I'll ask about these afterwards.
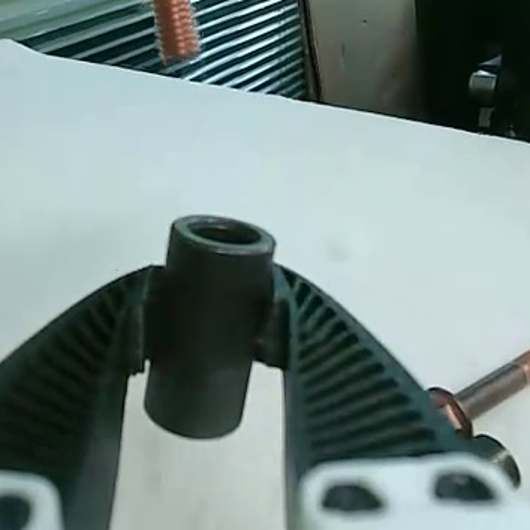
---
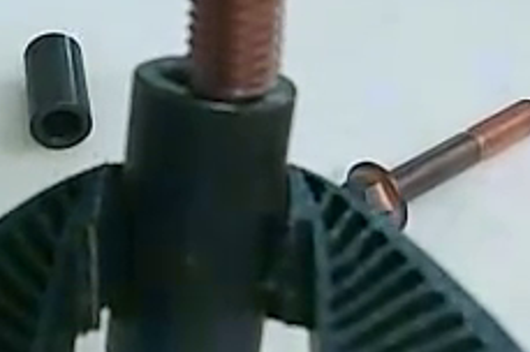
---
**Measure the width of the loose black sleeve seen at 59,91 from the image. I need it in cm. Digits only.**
1.8

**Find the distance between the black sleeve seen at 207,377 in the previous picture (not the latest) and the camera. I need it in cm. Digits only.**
11.9

